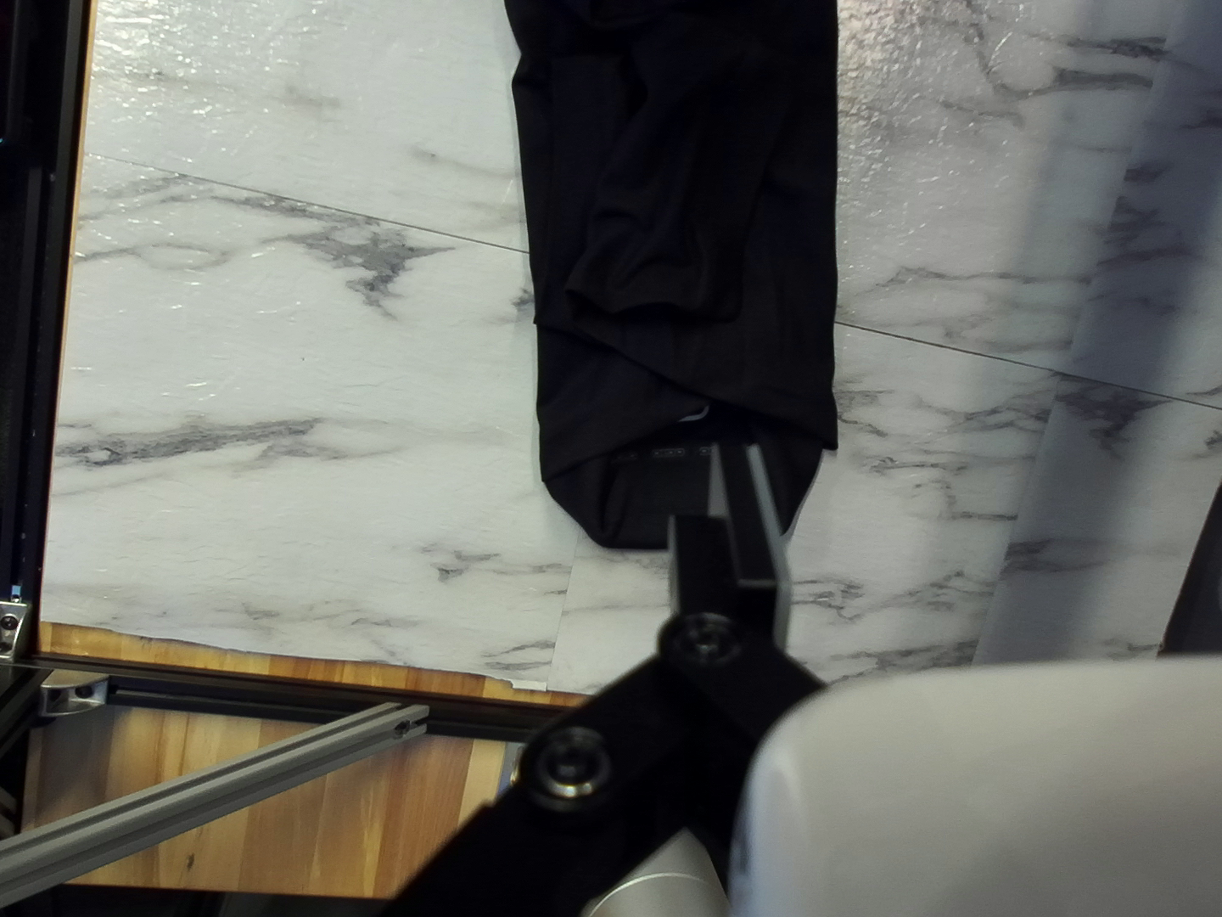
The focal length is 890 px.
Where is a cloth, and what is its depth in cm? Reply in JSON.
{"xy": [673, 93], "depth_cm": 47.8}
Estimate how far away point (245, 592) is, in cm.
54.5
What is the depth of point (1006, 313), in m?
0.60
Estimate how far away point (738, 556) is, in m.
0.12
